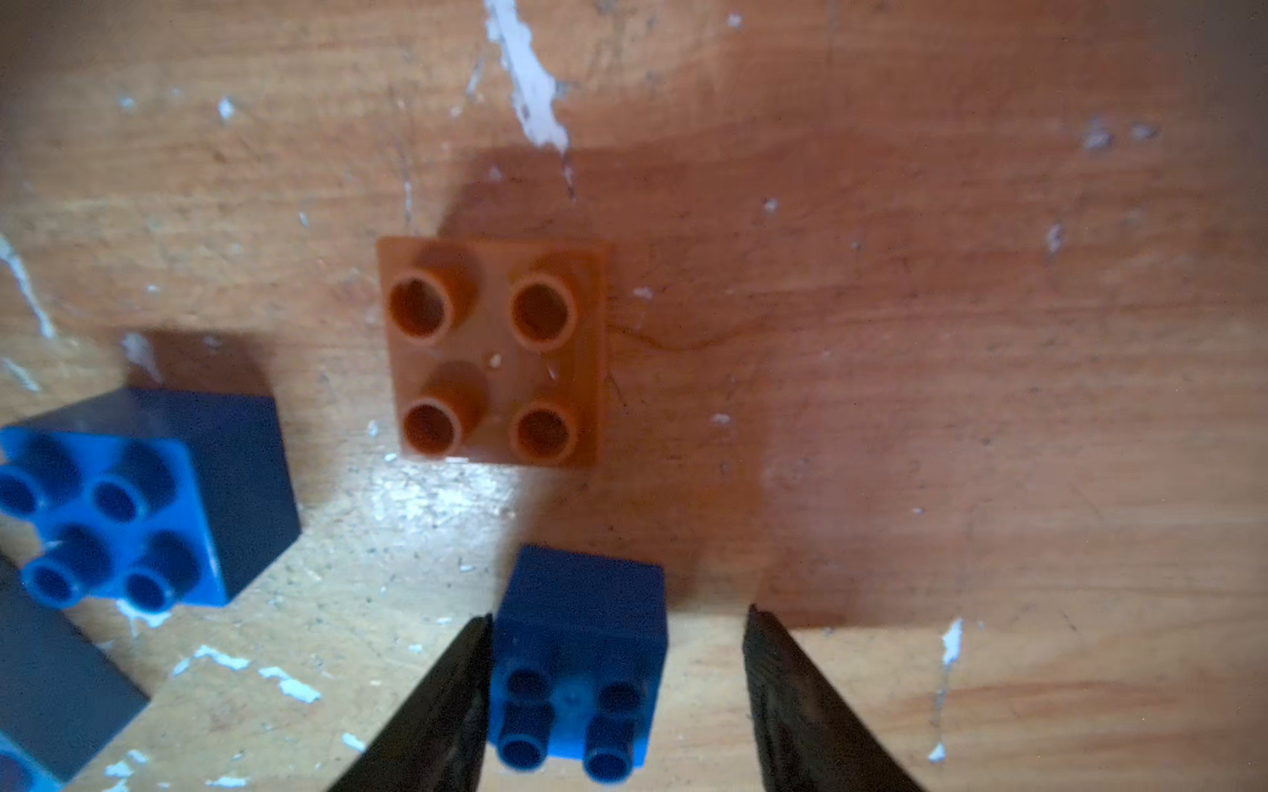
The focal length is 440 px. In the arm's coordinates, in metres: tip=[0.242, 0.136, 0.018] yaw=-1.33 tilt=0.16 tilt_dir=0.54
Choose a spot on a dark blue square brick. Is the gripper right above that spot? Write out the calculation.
Dark blue square brick: at (578, 625)
Where the gripper would land: (623, 638)
Gap right in the picture ≈ -0.008 m
Gap up in the picture ≈ 0.015 m
Picture right, in the arm's axes = (cos(yaw), sin(yaw)) = (cos(-1.33), sin(-1.33)) = (0.238, -0.971)
Picture up, in the arm's axes = (-sin(yaw), cos(yaw)) = (0.971, 0.238)
Move = gap right * picture right + gap up * picture up = -0.008 * (0.238, -0.971) + 0.015 * (0.971, 0.238) = (0.013, 0.011) m
Goal = tip + move = (0.242, 0.136) + (0.013, 0.011) = (0.255, 0.147) m
Length of the move = sqrt(0.013^2 + 0.011^2) = 0.017 m
Lined up (within 0.02 m)? 0.017 < 0.02, so yes
